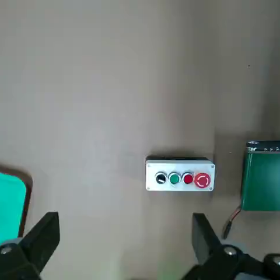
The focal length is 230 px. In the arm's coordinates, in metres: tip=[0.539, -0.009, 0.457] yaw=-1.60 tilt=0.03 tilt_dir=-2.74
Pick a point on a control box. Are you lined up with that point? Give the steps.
Control box: at (179, 173)
Spot straight below the gripper: (136, 135)
Gap right in the picture ≈ 0.107 m
Gap up in the picture ≈ -0.086 m
Picture right, in the arm's axes = (cos(yaw), sin(yaw)) = (cos(-1.60), sin(-1.60)) = (-0.029, -1.000)
Picture up, in the arm's axes = (-sin(yaw), cos(yaw)) = (1.000, -0.029)
Move = gap right · picture right + gap up · picture up = 0.107 · (-0.029, -1.000) + (-0.086) · (1.000, -0.029) = (-0.089, -0.105) m
New position = tip + move = (0.539, -0.009) + (-0.089, -0.105) = (0.450, -0.114) m
Length of the move = √((-0.089)² + (-0.105)²) = 0.138 m
Lined up (within 0.02 m)? 0.138 ≥ 0.02, so no
